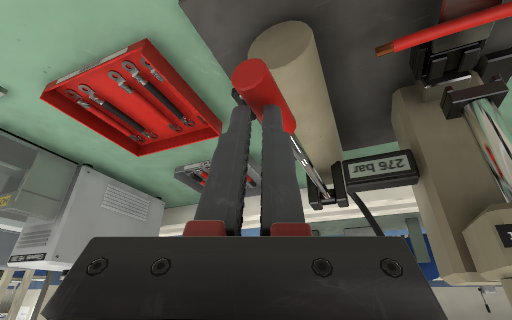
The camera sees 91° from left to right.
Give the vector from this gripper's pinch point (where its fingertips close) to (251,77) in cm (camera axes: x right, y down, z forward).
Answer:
(-0.3, -2.0, -1.8)

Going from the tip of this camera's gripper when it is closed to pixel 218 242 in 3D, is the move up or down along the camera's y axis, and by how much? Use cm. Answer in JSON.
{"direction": "down", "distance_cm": 4.9}

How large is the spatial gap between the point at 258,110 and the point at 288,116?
3.0 centimetres

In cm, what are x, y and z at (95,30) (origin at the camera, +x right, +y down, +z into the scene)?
(-19.7, -15.9, 30.7)

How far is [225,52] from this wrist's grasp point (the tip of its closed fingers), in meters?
0.187

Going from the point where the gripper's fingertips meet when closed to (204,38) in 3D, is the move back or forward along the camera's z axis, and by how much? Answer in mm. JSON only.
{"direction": "forward", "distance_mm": 132}

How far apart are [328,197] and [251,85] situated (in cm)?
30.2

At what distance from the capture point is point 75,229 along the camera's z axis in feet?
1.797

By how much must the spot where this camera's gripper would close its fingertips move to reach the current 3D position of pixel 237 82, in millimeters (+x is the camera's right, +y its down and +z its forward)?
(-12, -18, -15)

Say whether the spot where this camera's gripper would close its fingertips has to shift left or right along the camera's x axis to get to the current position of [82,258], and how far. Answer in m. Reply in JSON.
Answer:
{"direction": "left", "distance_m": 0.043}

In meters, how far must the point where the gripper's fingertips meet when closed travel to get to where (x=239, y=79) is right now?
0.027

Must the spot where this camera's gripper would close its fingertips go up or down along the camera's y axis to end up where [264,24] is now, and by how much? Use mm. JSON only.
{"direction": "up", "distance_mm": 124}

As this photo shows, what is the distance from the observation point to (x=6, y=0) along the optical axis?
0.908ft

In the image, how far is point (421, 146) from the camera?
30.6 centimetres

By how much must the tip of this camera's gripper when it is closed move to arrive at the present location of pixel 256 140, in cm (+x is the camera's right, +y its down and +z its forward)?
(0.0, -1.2, 35.1)

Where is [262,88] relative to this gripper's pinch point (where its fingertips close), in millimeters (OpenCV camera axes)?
(3, -14, -16)

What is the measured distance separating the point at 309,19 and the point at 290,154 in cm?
22.8

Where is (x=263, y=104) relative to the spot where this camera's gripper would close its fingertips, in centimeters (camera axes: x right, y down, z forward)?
(0.4, -0.7, -0.5)

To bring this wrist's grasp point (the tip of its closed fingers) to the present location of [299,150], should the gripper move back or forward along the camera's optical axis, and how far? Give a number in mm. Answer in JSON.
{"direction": "forward", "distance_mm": 75}

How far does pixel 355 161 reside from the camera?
32.8 centimetres
